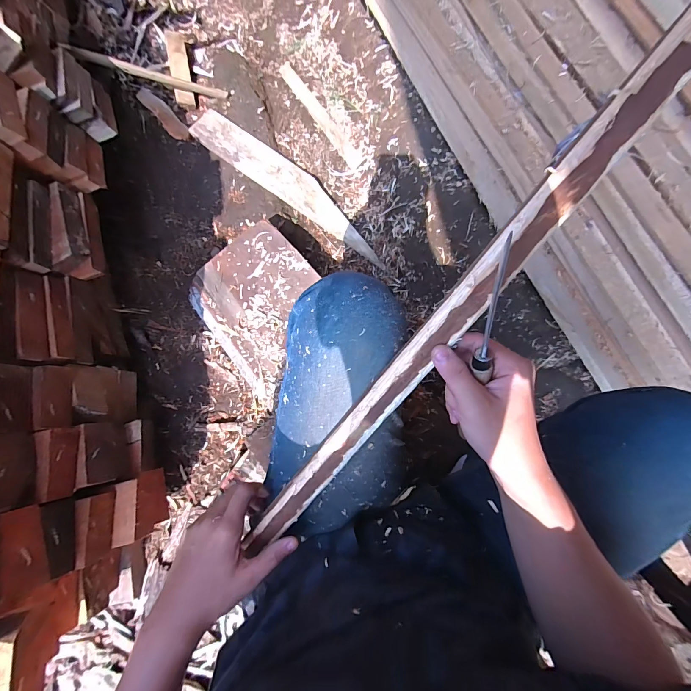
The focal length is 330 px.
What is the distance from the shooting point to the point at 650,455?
345 mm

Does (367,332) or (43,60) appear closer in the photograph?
(367,332)

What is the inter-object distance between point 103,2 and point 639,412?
1.795 meters

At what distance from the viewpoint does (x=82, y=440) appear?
66.5 cm

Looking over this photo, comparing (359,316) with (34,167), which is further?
(34,167)

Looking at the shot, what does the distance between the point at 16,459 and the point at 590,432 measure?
88.2cm

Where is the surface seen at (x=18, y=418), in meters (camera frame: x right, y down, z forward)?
(-0.585, 0.131, 0.590)

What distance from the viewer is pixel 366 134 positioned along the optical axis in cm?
105.3

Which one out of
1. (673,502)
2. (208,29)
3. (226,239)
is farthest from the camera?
(208,29)

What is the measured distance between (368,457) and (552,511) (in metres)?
0.165

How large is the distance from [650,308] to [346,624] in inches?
26.76

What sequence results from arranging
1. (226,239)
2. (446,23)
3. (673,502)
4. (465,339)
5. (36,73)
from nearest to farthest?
1. (465,339)
2. (673,502)
3. (36,73)
4. (446,23)
5. (226,239)

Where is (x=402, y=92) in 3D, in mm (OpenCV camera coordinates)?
(168, -749, 974)

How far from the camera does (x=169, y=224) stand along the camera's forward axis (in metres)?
1.029

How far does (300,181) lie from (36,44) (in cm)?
61.1

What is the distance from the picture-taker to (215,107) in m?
1.071

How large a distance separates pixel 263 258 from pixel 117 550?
0.804 metres

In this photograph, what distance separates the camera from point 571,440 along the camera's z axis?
392mm

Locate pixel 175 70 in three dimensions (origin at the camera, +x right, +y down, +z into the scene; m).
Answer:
(-0.544, -0.881, 1.058)

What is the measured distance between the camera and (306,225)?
3.473ft

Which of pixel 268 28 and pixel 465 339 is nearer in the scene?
pixel 465 339

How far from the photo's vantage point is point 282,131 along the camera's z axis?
3.630 ft

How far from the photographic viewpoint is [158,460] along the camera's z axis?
880mm
